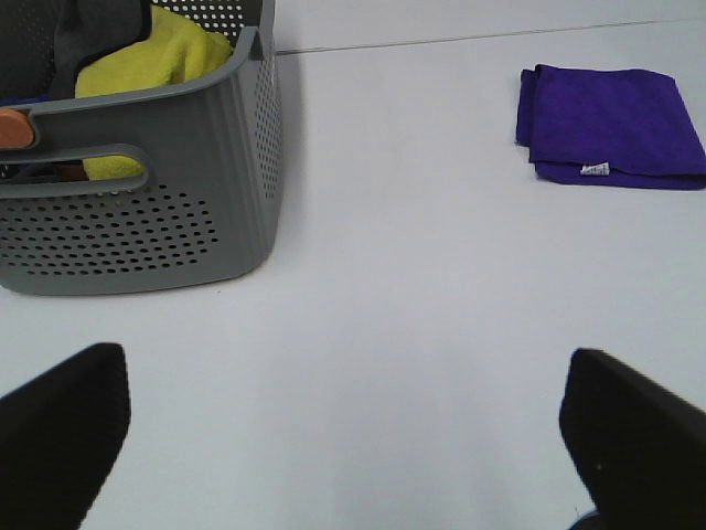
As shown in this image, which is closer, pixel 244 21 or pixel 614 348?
pixel 614 348

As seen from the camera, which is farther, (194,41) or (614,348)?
(194,41)

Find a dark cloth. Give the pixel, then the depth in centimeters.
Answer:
(100,27), 49.3 centimeters

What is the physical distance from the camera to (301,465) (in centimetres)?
35.3

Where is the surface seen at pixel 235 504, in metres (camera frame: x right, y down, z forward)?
(-0.071, 0.162, 0.339)

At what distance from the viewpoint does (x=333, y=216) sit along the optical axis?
0.49 m

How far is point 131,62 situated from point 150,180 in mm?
166

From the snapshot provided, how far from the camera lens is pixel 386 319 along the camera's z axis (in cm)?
42.1

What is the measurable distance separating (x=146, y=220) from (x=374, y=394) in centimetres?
20.2

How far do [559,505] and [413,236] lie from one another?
0.750 ft

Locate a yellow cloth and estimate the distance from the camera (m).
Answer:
[156,56], 0.468 m

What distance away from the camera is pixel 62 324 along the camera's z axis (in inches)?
17.22

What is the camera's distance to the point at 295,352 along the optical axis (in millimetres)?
407

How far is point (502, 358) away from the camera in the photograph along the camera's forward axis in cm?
39.3

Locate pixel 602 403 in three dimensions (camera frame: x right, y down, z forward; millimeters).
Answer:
(48, 31, 105)

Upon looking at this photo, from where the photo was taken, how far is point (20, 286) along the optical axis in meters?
0.44

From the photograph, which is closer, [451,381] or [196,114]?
[196,114]

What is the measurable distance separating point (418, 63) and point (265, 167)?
30.2 centimetres

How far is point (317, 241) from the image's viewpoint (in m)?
0.48
